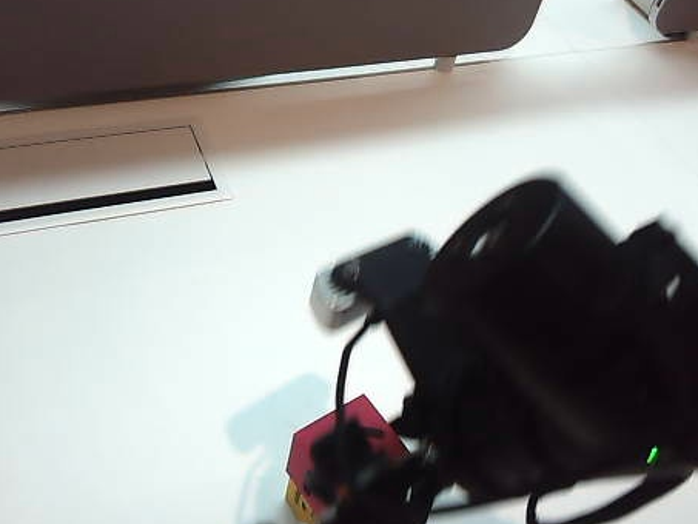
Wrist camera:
> white table visible? Return a boolean.
True
